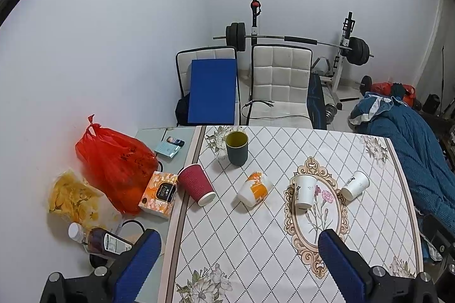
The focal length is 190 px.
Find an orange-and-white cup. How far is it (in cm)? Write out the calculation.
Position in the image: (257, 186)
Endpoints: (243, 202), (266, 176)
Span in the image = √((266 − 243)² + (202 − 176)²) = 35 px
Actual span ≈ 9.7 cm
Depth = focal length × actual span / span in the image = 190 × 9.7 / 35 = 52.7 cm
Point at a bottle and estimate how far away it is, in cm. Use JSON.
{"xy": [100, 241], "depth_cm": 36.2}
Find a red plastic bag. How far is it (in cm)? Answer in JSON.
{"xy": [121, 165], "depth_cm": 50.5}
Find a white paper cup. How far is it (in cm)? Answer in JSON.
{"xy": [360, 180], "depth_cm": 52.7}
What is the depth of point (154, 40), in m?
0.750
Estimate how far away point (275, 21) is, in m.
1.561
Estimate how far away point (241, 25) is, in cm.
145.7
